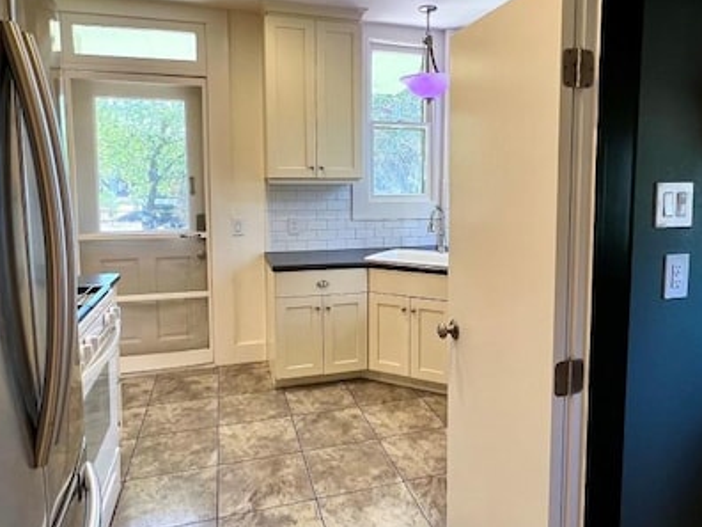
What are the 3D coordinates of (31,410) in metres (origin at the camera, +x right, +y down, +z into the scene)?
(-0.52, 0.24, 0.95)

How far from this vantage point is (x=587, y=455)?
138 cm

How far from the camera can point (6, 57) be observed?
2.85 feet

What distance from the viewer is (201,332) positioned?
4.25 m

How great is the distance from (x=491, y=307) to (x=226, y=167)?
9.15 ft

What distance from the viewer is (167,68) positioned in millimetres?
3699

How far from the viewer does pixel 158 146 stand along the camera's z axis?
13.0ft

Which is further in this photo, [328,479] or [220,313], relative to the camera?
[220,313]

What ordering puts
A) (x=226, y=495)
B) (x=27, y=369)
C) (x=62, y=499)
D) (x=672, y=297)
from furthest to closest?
(x=226, y=495)
(x=672, y=297)
(x=62, y=499)
(x=27, y=369)

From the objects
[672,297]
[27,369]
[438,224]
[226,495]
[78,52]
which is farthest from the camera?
[438,224]

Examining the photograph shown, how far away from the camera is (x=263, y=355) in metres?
4.21

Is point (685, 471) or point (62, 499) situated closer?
point (62, 499)

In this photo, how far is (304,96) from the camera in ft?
12.1

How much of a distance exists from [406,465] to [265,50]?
272cm

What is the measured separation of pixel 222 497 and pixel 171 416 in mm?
988

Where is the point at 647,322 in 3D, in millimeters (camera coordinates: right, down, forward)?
(845, 164, 1473)

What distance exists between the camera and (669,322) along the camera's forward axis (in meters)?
1.49

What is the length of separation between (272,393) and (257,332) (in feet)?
2.06

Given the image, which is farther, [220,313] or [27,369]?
[220,313]

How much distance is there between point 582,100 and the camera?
1203 millimetres

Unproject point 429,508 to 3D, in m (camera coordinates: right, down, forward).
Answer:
(0.35, 1.05, 2.39)

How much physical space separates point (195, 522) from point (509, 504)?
1397 millimetres

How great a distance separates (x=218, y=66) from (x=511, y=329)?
309 centimetres
